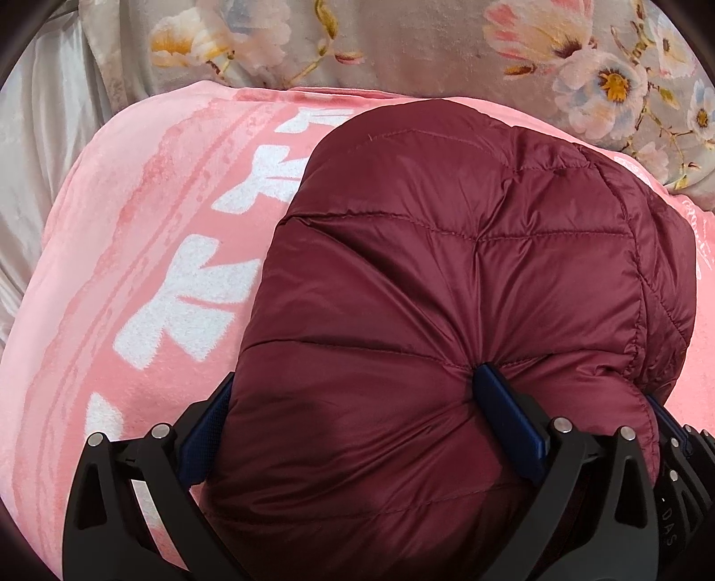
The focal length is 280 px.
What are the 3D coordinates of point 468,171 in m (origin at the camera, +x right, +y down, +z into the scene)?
(0.052, -0.056, 0.114)

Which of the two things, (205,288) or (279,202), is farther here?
(279,202)

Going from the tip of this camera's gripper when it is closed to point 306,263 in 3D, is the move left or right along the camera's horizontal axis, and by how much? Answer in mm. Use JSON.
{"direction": "left", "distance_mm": 19}

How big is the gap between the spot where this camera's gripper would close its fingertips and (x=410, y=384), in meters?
0.045

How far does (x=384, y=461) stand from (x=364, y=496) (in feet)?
0.043

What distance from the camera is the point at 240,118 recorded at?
0.974 feet

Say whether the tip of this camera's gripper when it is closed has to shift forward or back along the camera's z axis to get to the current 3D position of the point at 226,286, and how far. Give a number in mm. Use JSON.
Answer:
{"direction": "forward", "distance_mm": 42}

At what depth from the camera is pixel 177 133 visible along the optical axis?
0.247 m

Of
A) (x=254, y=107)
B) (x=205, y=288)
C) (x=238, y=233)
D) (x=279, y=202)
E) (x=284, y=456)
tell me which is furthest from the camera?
(x=254, y=107)

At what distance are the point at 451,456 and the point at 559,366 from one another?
2.31 inches

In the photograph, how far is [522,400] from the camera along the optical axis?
3.01 inches

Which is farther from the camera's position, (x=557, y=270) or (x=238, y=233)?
(x=238, y=233)

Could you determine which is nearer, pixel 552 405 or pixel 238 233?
pixel 552 405

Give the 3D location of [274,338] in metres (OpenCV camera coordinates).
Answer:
(-0.029, 0.017, 0.092)

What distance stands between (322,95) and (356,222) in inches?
14.87

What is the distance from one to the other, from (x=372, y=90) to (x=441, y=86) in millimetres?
109

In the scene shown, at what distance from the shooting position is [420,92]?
345 mm

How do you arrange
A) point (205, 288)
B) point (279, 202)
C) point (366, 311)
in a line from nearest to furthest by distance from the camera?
1. point (366, 311)
2. point (205, 288)
3. point (279, 202)

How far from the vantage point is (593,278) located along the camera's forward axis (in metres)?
0.091

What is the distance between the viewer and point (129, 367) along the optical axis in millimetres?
128

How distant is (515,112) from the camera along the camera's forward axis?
0.316 metres

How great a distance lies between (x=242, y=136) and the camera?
281 mm

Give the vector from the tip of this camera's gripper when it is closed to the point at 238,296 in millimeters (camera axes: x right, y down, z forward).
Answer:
(-77, -30, 37)

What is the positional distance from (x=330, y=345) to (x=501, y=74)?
17.63 inches

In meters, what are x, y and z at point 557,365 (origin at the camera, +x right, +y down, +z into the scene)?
(0.082, 0.031, 0.089)

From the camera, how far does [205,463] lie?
0.066m

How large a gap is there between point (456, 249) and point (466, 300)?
0.021m
